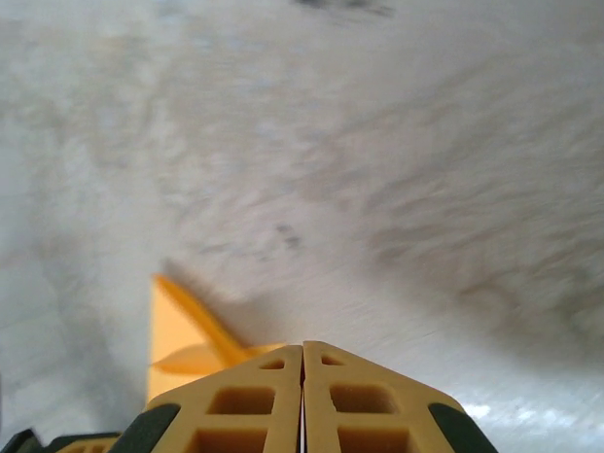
Could you check which is nearer to the camera, the spot at (230, 7) or the spot at (495, 363)? Format: JSON
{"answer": "spot at (495, 363)"}
Could you check which is nearer to the camera, the spot at (568, 405) or the spot at (86, 393)? Format: JSON
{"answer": "spot at (568, 405)"}
Could you check which is nearer to the camera, the spot at (182, 222) or the spot at (41, 315)? Format: JSON
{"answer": "spot at (182, 222)"}
What depth does the camera see the spot at (475, 87) at in centimeters? Format: JSON
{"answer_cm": 8.3}
What is the direct line distance between the spot at (86, 393) and the spot at (182, 222) in centimeters? Format: JSON
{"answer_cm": 22.1}
Next, the distance between the spot at (41, 315) and the spot at (475, 87). Measure in centimeters. Format: JSON
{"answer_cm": 37.2}
